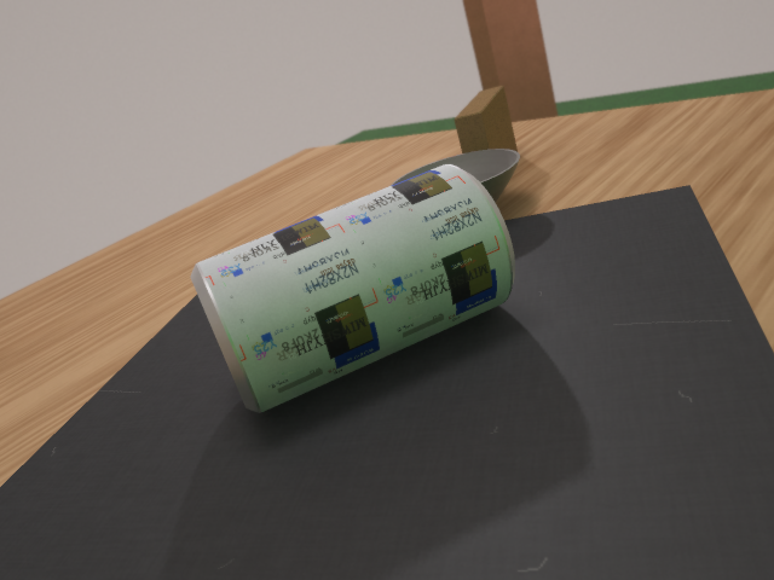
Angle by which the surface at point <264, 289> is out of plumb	42°
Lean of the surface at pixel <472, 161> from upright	34°
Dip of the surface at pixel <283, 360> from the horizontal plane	83°
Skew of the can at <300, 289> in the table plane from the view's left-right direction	22°
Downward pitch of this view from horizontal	22°
